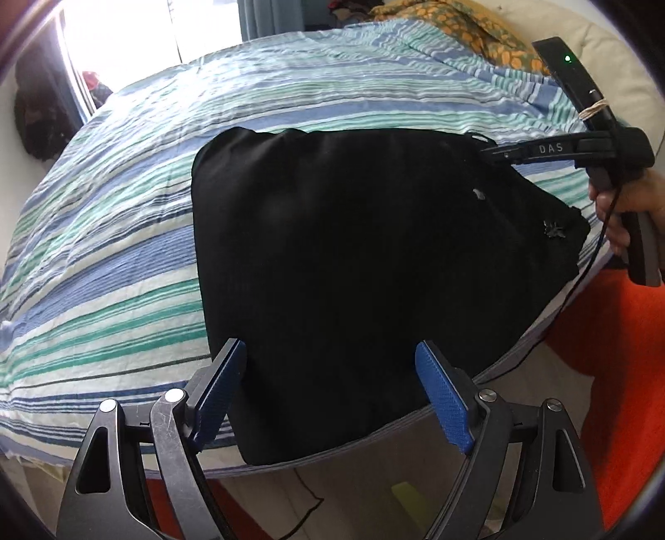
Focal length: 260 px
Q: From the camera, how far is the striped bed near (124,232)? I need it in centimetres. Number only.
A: 20.4
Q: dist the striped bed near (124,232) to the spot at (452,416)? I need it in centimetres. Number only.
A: 30.3
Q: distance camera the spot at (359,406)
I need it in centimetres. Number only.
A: 11.6
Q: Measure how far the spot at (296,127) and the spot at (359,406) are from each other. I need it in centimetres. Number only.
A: 31.0
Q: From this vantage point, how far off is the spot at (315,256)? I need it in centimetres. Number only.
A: 13.8
